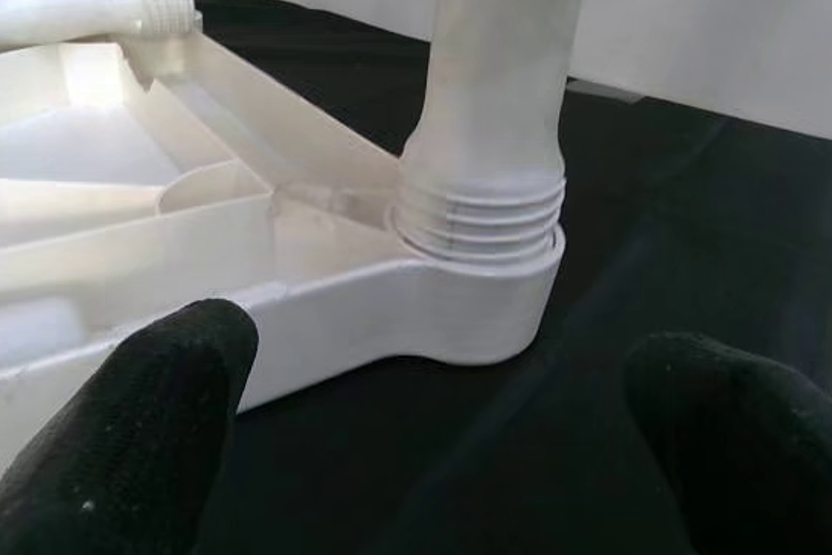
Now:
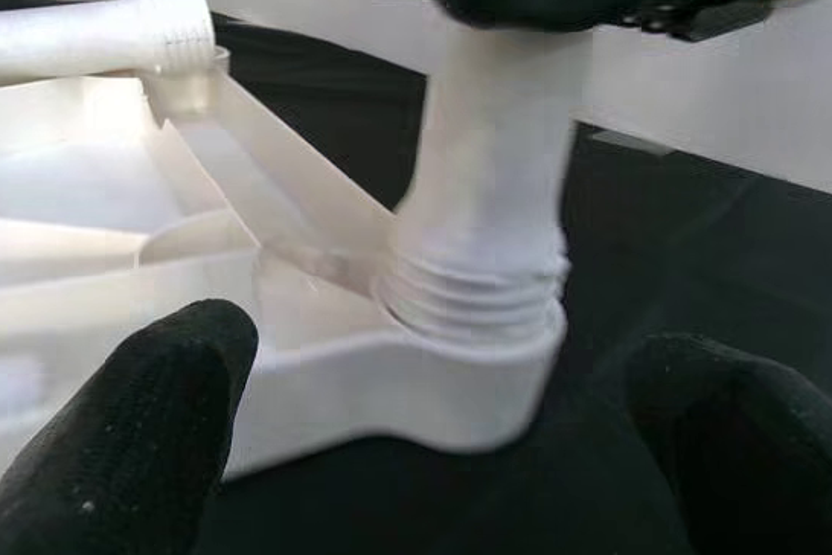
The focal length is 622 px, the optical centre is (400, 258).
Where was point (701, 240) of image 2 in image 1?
[676, 177]
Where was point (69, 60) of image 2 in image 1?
[47, 25]
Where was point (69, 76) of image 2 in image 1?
[45, 44]
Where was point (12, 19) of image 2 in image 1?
out of view
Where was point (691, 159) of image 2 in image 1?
[661, 104]
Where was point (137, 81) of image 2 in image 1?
[116, 46]
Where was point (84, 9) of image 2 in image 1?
out of view
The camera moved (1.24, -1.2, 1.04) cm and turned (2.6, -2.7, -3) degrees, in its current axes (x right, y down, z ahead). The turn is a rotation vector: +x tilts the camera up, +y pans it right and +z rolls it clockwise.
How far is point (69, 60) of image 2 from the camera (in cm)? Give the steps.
In image 1: (47, 25)
Lens distortion: small
Without the rotation = (47, 25) rotated by (-2.6, 2.7, 3) degrees = (101, 45)
Parallax in x = 101 − 69 = 32 px
Pixels from centre = 101 − 400 = -299 px
Depth = (focal length × move right − pixels from centre × move ahead) ÷ parallax = (622 × 1.24 − (-299) × 1.04) ÷ 32 = (771.28 − (-310.96)) ÷ 32 = 1082.24 ÷ 32 = 33.8 cm
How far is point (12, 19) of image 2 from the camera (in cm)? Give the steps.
In image 1: out of view, so can't triangulate
Estimated depth ≈ 32.3 cm
